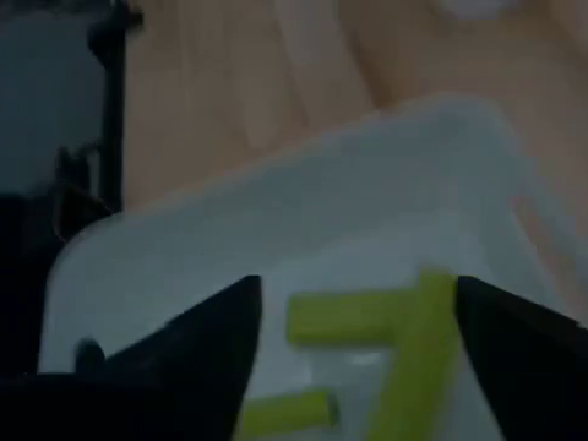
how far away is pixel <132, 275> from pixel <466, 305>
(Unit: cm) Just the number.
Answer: 16.0
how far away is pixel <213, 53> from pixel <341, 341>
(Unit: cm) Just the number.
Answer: 27.2
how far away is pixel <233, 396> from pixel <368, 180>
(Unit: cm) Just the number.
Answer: 12.7
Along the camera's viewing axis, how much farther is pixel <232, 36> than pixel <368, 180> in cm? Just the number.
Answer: 16.6
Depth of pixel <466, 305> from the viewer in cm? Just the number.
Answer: 9.6
